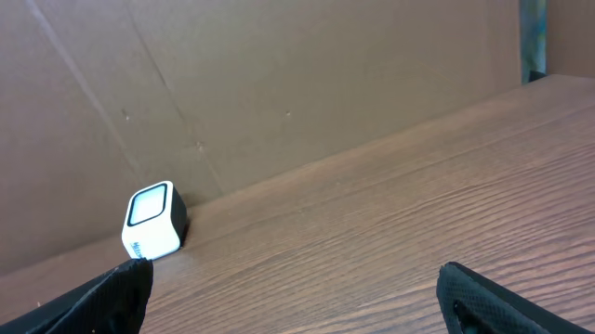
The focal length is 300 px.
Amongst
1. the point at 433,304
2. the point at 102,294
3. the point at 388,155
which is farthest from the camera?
the point at 388,155

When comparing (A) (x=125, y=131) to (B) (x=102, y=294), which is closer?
(B) (x=102, y=294)

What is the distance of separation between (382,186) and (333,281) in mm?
192

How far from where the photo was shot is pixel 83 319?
0.07m

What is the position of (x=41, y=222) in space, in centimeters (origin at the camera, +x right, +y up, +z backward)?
(-56.0, -12.5, -65.9)

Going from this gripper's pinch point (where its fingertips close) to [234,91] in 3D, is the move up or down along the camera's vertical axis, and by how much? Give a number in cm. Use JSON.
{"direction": "up", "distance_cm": 18.0}

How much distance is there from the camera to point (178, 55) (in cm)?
55.5

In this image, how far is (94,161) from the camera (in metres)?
0.62

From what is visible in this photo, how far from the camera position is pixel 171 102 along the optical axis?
58.6cm

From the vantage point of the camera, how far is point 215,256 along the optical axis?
46.5 centimetres

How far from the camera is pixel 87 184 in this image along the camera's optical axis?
0.64 m

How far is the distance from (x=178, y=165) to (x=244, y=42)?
286 millimetres

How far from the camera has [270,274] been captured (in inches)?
15.25

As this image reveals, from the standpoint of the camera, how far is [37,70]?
54.4 centimetres

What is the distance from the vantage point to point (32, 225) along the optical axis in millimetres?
661

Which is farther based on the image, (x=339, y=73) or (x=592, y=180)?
(x=339, y=73)

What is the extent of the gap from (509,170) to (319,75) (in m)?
0.36

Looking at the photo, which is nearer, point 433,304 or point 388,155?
point 433,304

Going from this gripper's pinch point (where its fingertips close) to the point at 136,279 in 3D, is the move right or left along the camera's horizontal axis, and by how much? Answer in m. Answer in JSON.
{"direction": "left", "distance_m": 0.046}

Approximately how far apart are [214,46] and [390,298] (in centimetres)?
50.0

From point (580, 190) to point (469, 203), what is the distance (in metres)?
0.11

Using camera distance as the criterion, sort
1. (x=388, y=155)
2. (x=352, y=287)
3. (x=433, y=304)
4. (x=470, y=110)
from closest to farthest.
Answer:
(x=433, y=304) → (x=352, y=287) → (x=388, y=155) → (x=470, y=110)

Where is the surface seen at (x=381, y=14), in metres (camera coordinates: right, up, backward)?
(0.162, 0.283, -0.559)

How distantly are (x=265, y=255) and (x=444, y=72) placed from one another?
0.51 metres

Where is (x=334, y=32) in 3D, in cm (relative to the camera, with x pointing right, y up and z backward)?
(7.4, 25.1, -56.3)

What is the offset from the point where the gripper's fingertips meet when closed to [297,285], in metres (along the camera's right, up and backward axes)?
(0.003, -0.106, -0.259)

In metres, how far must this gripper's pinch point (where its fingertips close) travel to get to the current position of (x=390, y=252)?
0.28
